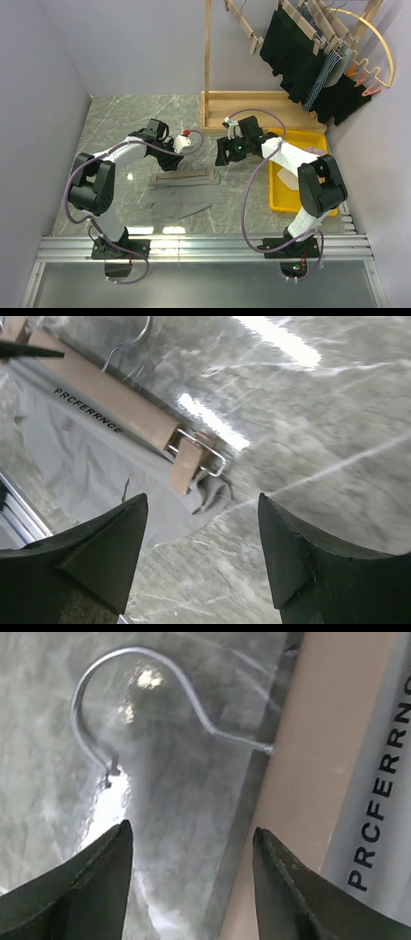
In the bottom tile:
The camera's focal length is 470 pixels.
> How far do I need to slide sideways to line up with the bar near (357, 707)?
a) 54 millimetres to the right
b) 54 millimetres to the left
a
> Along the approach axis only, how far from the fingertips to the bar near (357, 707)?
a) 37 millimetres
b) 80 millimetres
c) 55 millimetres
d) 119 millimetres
a
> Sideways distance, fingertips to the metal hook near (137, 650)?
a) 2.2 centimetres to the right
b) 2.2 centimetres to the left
b
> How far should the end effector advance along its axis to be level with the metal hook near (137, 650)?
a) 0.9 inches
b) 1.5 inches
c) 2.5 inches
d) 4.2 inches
c
